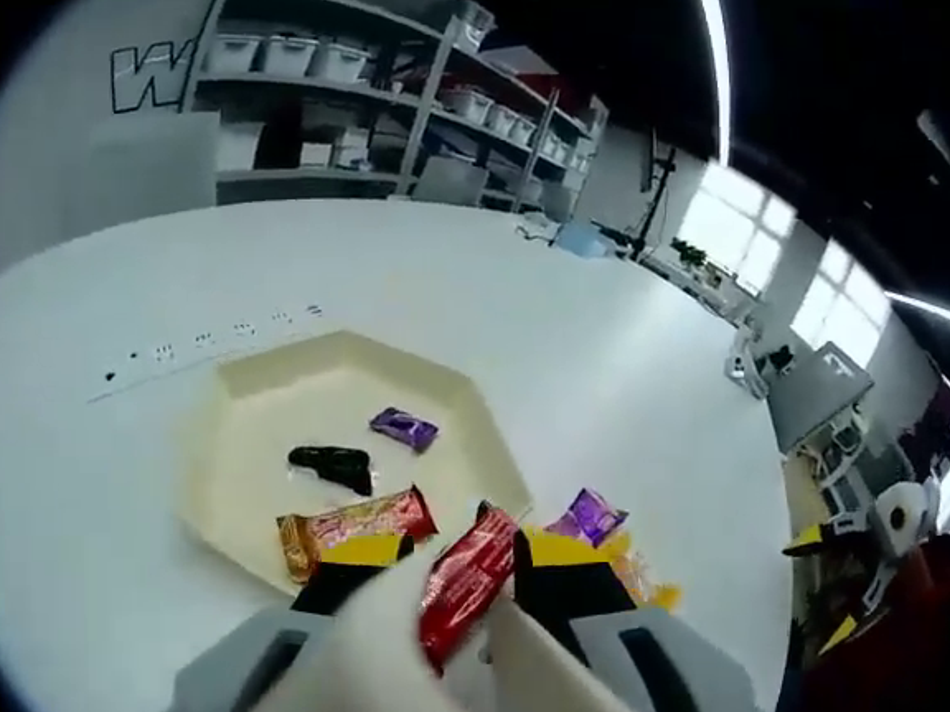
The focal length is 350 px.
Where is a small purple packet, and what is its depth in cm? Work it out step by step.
Location: (404, 427)
Endpoints: (378, 414), (432, 442)
Size in the image = sqrt((432 - 378)**2 + (442 - 414)**2) = 61 px
Physical size ~ 4.3 cm
Distance from the camera = focal length * physical size / size in the image = 350 * 4.3 / 61 = 24.7 cm
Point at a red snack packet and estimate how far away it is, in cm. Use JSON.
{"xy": [469, 587], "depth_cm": 9.9}
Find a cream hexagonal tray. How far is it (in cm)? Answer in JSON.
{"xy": [238, 460], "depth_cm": 17.7}
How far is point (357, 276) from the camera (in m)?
0.441
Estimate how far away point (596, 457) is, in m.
0.284
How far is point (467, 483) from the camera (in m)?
0.219
